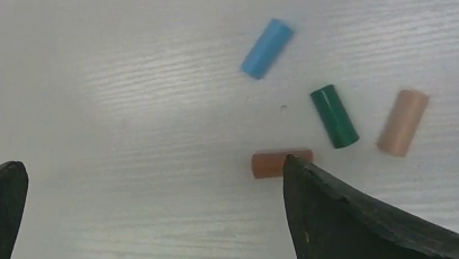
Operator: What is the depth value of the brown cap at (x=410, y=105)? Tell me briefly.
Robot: Maybe 20.2 centimetres.
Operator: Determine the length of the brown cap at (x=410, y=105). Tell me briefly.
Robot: Maybe 3.0 centimetres.
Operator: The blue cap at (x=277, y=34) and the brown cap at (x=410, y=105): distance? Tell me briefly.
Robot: About 6.9 centimetres, straight-line.
